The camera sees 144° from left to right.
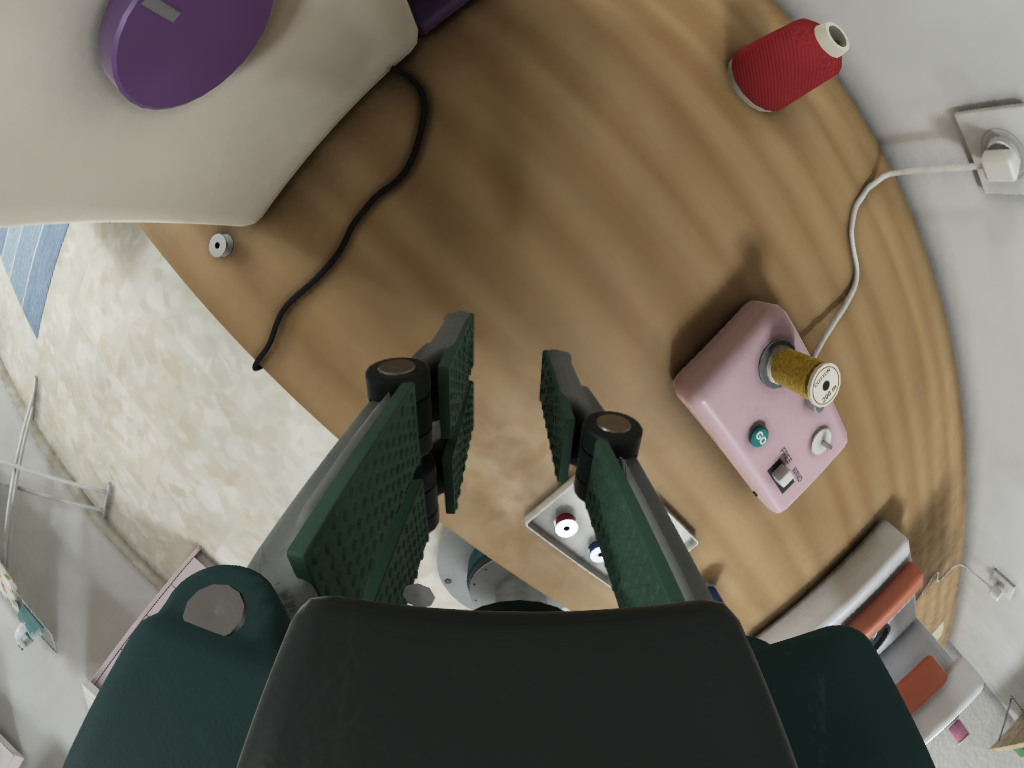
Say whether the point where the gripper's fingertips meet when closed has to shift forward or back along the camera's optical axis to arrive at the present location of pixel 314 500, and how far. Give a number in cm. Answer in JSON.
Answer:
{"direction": "back", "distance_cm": 11.2}

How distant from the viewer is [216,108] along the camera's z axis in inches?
5.23

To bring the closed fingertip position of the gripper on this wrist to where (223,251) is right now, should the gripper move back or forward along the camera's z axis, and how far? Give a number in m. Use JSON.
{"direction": "forward", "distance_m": 0.094}

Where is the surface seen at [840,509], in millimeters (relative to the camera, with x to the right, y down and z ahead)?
(424, 162, 386)

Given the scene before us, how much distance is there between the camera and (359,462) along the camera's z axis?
7.6cm

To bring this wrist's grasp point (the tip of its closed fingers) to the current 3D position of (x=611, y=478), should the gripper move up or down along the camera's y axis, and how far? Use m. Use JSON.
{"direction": "down", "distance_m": 0.021}

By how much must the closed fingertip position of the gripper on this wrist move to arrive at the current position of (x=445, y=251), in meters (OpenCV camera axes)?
(-0.048, -0.104, 0.116)

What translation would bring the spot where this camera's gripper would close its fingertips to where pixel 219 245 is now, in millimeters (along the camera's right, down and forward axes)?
(-251, -125, 99)

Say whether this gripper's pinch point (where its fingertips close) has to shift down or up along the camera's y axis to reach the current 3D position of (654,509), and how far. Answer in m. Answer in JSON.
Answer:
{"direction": "down", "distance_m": 0.028}

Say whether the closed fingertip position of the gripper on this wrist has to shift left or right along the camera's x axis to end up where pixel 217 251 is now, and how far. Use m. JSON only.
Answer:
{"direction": "left", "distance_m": 0.248}

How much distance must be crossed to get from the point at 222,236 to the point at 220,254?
1.6 cm

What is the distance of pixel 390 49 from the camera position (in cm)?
20.7

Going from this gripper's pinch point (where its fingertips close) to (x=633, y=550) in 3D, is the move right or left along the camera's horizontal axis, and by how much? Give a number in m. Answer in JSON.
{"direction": "right", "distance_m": 0.030}

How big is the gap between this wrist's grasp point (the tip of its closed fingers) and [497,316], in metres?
0.14

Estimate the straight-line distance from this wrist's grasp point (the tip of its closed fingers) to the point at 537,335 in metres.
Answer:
0.14

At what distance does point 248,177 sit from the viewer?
0.674ft

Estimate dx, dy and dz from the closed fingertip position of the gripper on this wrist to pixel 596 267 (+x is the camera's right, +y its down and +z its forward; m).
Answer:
(0.067, -0.094, 0.123)

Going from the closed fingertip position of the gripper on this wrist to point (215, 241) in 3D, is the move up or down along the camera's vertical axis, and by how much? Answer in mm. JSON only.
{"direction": "up", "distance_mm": 126}

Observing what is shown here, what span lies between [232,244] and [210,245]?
2.1 centimetres

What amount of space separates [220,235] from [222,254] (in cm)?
1.7
